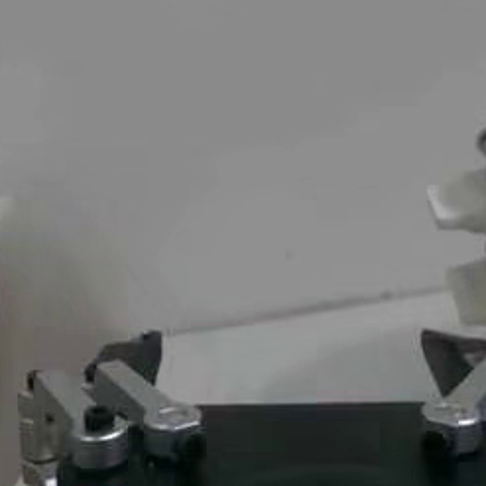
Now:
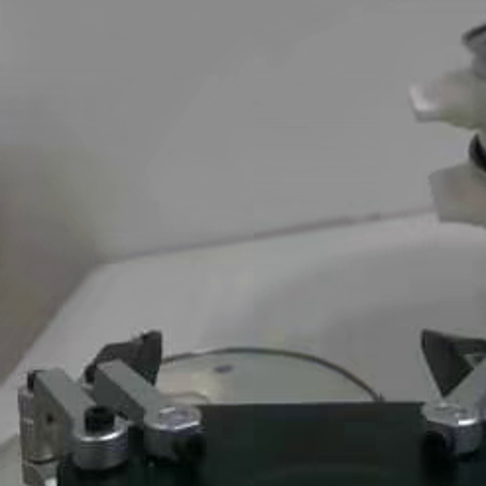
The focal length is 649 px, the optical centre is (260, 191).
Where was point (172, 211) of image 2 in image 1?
[184, 290]
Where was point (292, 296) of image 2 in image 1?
[309, 380]
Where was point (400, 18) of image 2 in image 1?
[406, 100]
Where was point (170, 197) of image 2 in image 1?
[182, 276]
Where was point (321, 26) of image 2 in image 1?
[330, 109]
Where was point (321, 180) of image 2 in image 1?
[333, 257]
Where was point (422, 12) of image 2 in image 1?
[427, 94]
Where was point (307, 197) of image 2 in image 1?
[319, 275]
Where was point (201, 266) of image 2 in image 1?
[215, 347]
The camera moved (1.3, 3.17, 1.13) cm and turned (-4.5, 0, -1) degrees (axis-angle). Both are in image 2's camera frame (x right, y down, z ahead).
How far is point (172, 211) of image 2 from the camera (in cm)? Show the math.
Match in image 1: (184, 290)
Lens distortion: small
With the camera's turn undone = (184, 290) rotated by (4.5, 0, 1) degrees = (183, 237)
Parallax in y = 237 - 211 = 26 px
Pixels from centre = 237 - 191 = 46 px
Depth = (focal length * move down - pixels from centre * move ahead) / parallax = (649 * 3.17 - 46 * 1.13) / 26 = (2057.33 - 51.98) / 26 = 2005.35 / 26 = 77.1 cm
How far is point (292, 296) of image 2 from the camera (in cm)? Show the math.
Match in image 1: (309, 380)
Lens distortion: small
With the camera's turn undone = (309, 380) rotated by (4.5, 0, 1) degrees = (305, 327)
Parallax in y = 327 - 296 = 31 px
Pixels from centre = 327 - 191 = 136 px
Depth = (focal length * move down - pixels from centre * move ahead) / parallax = (649 * 3.17 - 136 * 1.13) / 31 = (2057.33 - 153.68) / 31 = 1903.65 / 31 = 61.4 cm
